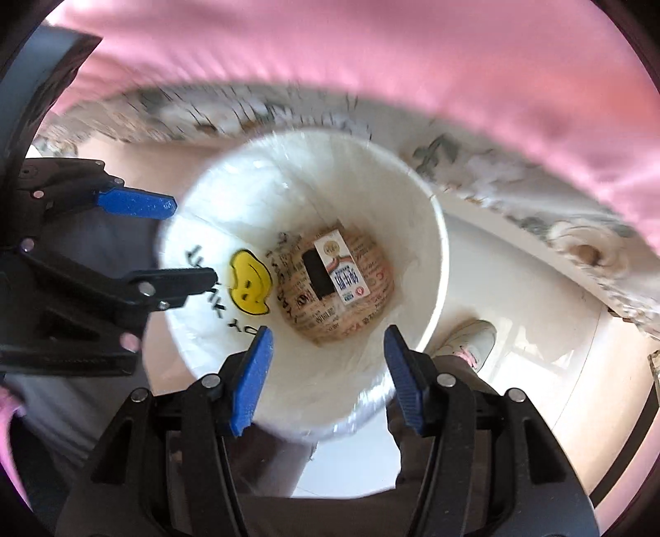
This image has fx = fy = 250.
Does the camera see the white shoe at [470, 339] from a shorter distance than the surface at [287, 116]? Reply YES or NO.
NO

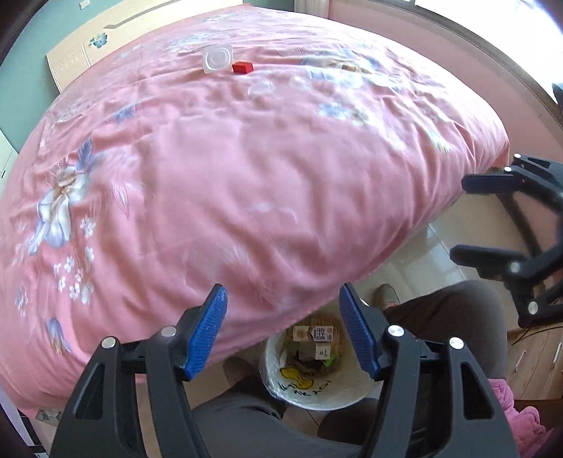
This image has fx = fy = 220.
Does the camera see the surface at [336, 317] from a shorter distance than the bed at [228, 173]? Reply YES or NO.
NO

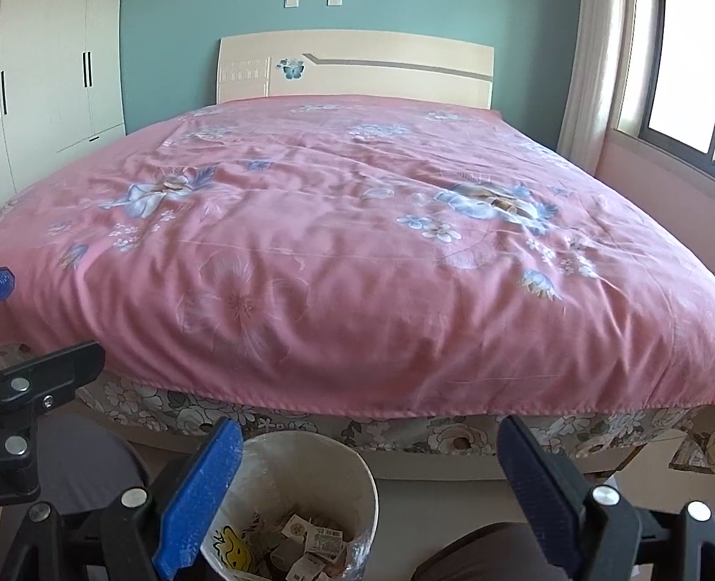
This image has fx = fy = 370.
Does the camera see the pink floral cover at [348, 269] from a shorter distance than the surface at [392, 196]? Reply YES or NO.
YES

